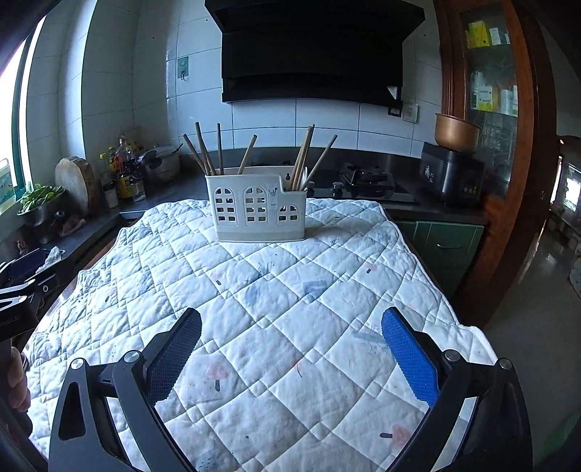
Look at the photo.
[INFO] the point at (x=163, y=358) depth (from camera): 7 centimeters
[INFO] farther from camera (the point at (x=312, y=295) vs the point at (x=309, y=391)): the point at (x=312, y=295)
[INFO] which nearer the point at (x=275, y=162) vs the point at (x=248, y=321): the point at (x=248, y=321)
